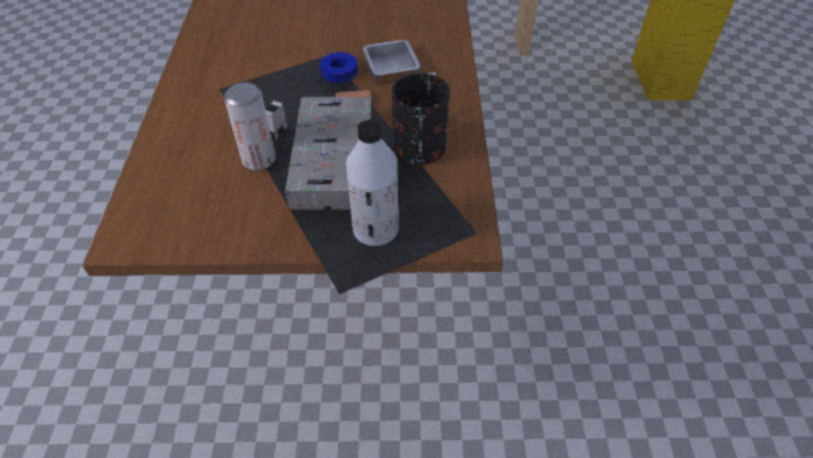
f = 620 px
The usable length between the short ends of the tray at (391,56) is 3.4 inches.
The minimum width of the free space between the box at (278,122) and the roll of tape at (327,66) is 5.6 inches.
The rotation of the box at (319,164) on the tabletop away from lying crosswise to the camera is 90 deg.
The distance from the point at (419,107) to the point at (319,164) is 7.8 inches.
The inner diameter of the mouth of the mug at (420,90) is 3.2 inches.
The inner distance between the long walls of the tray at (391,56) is 3.0 inches.
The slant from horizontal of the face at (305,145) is 0 deg.
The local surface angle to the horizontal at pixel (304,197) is 89 deg.
